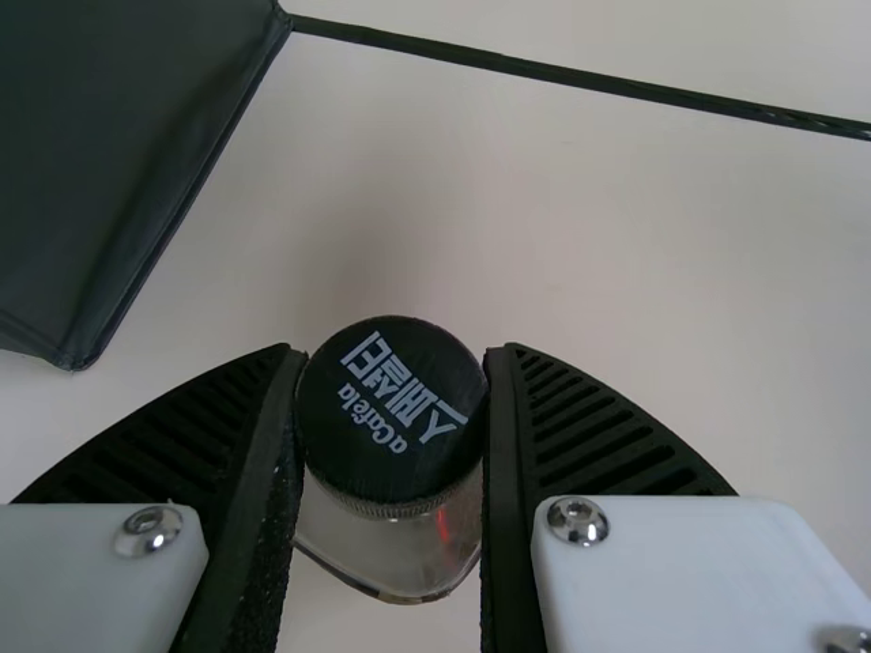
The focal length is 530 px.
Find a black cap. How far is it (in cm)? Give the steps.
Pixel: (391, 395)
Endpoints: (391, 316), (391, 505)
Span in pixels = 505 - 316 = 189 px
Physical span ~ 3.9 cm
Depth = focal length * physical span / span in pixels = 530 * 3.9 / 189 = 10.9 cm
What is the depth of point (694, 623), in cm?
5.6
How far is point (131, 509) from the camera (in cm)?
6.9
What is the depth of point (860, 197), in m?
0.30
